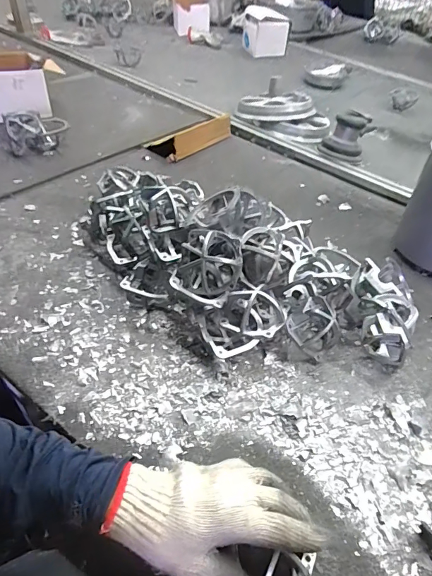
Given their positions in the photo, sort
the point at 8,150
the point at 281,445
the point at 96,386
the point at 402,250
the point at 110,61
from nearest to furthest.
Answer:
the point at 281,445 < the point at 96,386 < the point at 402,250 < the point at 8,150 < the point at 110,61

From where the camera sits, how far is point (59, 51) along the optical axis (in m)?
1.507

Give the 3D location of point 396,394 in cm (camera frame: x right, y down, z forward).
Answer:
(24.1, 14.6, 51.1)

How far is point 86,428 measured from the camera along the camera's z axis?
1.422 ft

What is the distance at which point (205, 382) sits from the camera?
0.498 metres

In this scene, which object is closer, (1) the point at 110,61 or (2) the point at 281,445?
(2) the point at 281,445

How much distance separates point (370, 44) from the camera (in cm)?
202.3

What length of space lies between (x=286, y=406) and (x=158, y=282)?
292 millimetres

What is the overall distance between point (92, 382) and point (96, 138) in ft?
2.252

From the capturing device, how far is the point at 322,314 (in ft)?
1.715

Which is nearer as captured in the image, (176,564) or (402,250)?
(176,564)

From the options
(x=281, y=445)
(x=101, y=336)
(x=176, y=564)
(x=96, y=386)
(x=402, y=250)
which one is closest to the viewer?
(x=176, y=564)

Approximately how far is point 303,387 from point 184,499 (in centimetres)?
25.0

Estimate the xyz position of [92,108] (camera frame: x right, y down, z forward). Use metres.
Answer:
(-0.346, -0.477, 1.226)

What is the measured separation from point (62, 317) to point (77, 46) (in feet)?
4.348

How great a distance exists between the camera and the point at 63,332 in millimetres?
546

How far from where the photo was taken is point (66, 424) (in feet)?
1.428

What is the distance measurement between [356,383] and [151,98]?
1044mm

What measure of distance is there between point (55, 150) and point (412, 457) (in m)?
0.930

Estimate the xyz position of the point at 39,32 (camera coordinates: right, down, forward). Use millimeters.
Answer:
(-649, -898, 1670)

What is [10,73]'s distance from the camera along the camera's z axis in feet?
3.322

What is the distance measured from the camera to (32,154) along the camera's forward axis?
93.7 centimetres

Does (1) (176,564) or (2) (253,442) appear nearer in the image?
(1) (176,564)
